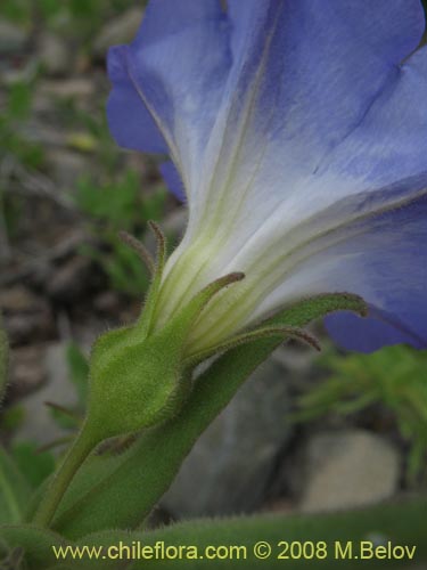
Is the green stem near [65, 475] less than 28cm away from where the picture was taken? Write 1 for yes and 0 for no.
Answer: 1
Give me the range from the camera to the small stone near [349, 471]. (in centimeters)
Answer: 38.9cm.
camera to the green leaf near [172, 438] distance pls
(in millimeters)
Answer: 161mm.
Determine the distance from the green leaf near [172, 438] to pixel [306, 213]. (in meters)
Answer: 0.031m.
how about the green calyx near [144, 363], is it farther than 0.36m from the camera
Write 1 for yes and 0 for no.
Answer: 0
